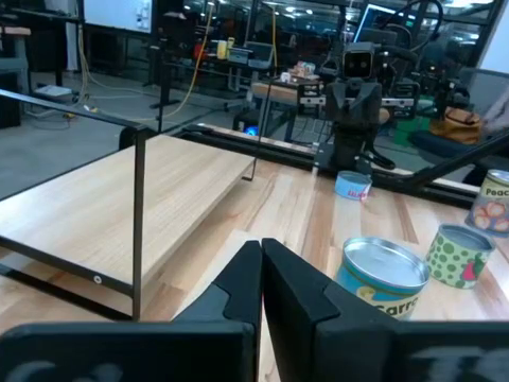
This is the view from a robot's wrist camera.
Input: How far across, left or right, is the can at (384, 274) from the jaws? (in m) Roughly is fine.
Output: right: 0.11 m
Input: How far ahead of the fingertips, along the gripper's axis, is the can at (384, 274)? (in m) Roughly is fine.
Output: 0.13 m
